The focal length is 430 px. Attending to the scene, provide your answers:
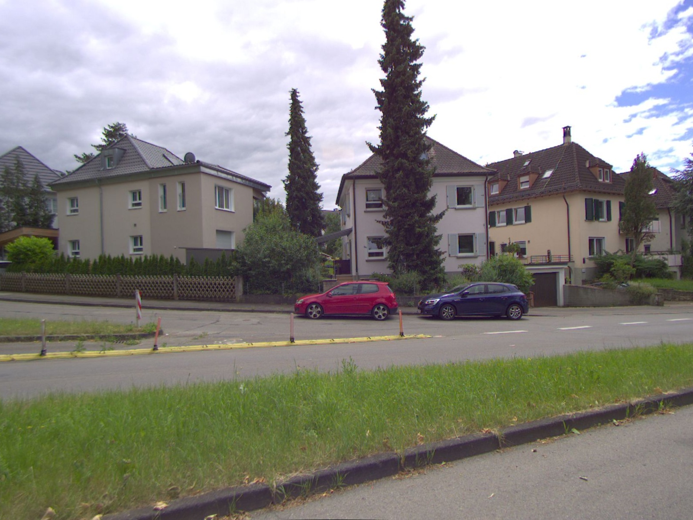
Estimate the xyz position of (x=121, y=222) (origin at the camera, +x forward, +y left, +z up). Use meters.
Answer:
(27.42, 14.61, 2.33)

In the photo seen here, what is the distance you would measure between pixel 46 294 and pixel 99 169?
997 centimetres

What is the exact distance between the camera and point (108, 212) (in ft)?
91.1

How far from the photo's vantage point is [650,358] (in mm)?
6191

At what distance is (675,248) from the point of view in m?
37.4

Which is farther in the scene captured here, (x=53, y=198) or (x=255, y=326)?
(x=53, y=198)

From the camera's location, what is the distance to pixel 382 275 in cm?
2049

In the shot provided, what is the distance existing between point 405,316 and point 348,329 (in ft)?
13.4

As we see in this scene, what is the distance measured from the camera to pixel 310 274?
68.2ft

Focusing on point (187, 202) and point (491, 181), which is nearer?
point (187, 202)

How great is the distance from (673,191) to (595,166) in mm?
9127

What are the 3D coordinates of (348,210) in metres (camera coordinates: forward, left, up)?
(26.65, -0.07, 2.94)

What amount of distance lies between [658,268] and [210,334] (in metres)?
34.1

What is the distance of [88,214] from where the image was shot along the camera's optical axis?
28.3 meters

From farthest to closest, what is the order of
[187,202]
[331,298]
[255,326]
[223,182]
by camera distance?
[223,182]
[187,202]
[331,298]
[255,326]

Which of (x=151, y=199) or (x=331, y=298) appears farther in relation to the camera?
(x=151, y=199)

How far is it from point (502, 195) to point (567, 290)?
12784mm

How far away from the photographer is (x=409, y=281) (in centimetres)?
2066

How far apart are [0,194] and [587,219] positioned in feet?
142

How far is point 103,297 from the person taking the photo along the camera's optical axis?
20109mm

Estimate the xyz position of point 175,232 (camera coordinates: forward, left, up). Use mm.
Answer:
(26018, 10544, 1614)

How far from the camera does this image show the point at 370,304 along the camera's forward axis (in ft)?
54.7

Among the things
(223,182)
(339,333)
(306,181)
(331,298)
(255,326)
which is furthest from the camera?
(306,181)
